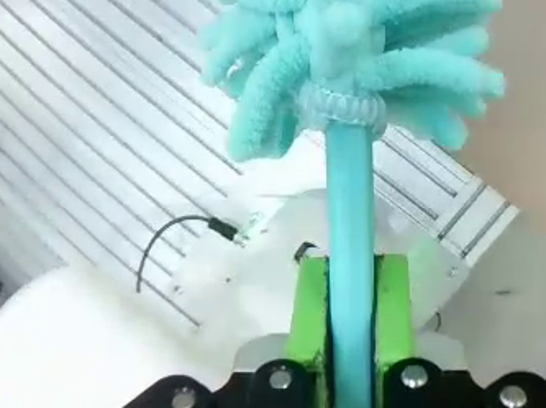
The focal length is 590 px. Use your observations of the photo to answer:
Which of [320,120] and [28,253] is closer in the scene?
[320,120]

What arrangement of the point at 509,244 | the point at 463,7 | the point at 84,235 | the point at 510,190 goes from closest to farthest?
the point at 463,7, the point at 510,190, the point at 84,235, the point at 509,244

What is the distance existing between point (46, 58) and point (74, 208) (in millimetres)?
181

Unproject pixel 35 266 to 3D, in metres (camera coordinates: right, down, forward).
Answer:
(-0.310, 0.085, 0.731)

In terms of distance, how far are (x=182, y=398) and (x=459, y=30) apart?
0.284 ft

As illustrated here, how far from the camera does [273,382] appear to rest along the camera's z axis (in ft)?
0.338

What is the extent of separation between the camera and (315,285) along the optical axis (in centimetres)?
13.1

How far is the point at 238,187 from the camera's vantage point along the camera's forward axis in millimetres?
616

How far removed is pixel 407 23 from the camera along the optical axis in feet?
0.352

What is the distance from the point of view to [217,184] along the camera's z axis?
2.048 feet

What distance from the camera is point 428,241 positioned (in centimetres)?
56.1

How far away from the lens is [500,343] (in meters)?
1.328

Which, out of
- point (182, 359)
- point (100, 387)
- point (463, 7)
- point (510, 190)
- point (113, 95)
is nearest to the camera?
point (463, 7)

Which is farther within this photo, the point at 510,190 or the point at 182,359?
the point at 510,190

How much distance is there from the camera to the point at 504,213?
0.529 meters

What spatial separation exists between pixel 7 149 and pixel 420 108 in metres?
0.691

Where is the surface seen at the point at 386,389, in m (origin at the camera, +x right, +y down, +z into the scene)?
(0.020, 0.034, 0.102)

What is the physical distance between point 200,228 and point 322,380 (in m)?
0.539

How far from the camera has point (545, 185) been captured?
1.306ft

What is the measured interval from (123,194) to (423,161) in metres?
0.336

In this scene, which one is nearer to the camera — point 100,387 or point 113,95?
point 100,387

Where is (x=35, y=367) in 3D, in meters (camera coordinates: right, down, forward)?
(-0.109, 0.076, 0.251)
